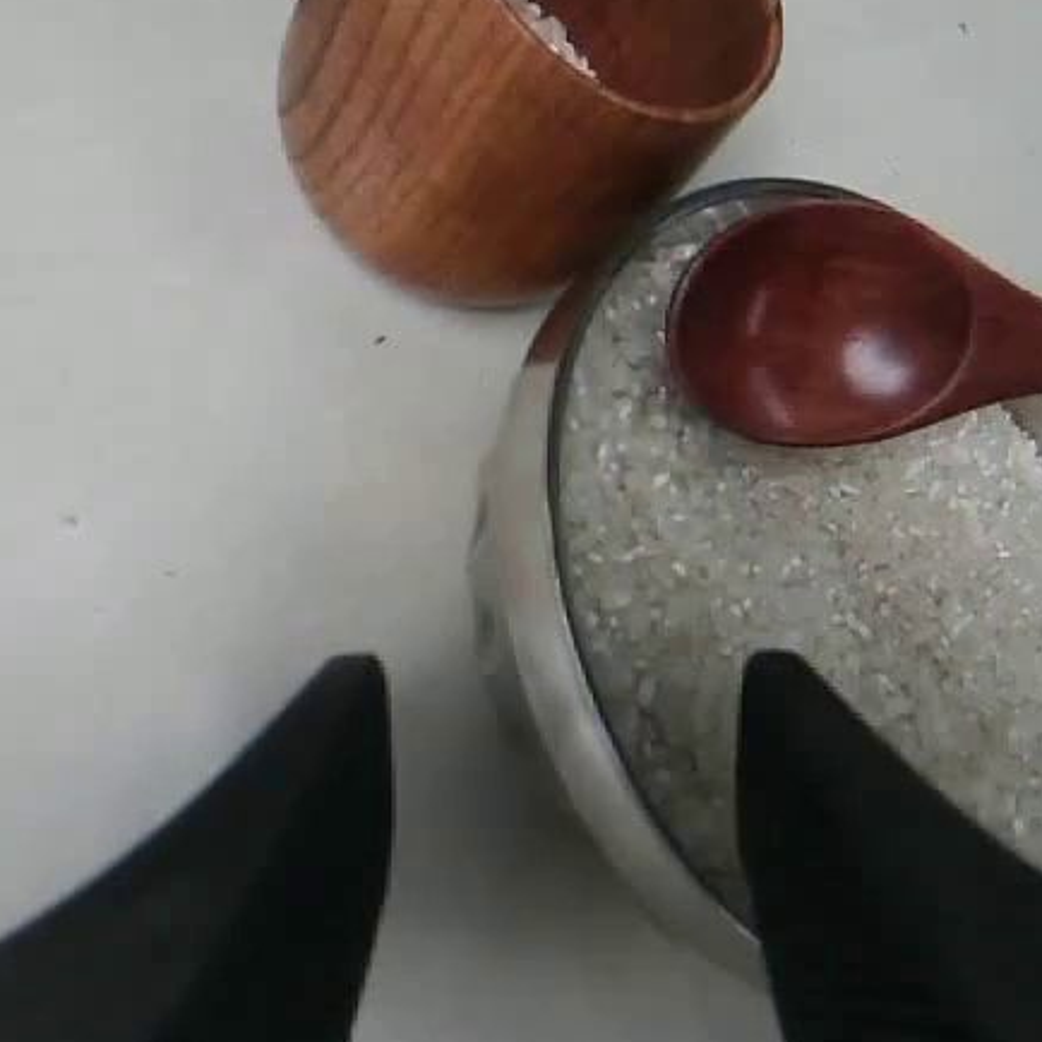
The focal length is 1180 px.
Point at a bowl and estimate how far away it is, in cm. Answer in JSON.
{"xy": [483, 169], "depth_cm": 18.7}
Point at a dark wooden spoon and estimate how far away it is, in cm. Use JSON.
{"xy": [834, 325], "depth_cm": 19.7}
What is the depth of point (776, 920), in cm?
10.4
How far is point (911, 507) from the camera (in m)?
0.221
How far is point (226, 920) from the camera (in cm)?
7.2
